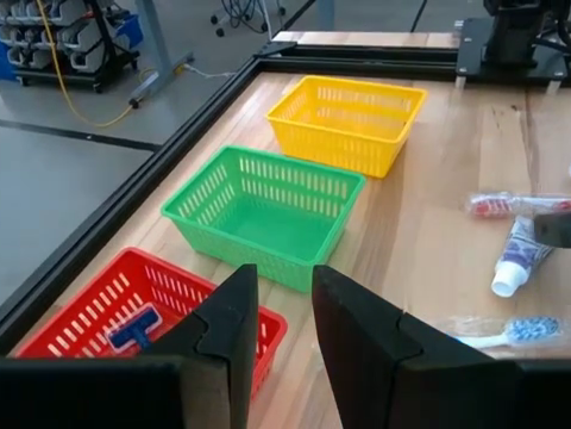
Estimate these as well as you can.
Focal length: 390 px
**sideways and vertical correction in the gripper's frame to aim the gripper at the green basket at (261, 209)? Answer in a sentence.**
It's 0.1 in to the left and 2.9 in down in the gripper's frame.

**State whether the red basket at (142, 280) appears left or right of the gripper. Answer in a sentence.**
Pretty sure it's left.

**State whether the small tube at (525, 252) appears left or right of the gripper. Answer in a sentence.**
Pretty sure it's right.

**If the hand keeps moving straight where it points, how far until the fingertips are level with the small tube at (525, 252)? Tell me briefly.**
The small tube at (525, 252): 7.1 in.

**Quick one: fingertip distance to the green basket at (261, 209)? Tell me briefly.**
About 11.8 in from the green basket at (261, 209).

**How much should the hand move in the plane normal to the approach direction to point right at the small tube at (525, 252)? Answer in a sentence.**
To line the gripper up with the small tube at (525, 252) in its own frame, it should move 8.1 in to the right and 2.9 in down.

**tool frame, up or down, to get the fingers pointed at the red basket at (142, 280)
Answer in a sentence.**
For pointing at the red basket at (142, 280), the required vertical shift in the gripper's frame is down.

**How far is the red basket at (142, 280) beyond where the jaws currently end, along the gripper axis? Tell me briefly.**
The red basket at (142, 280): 7.3 in.

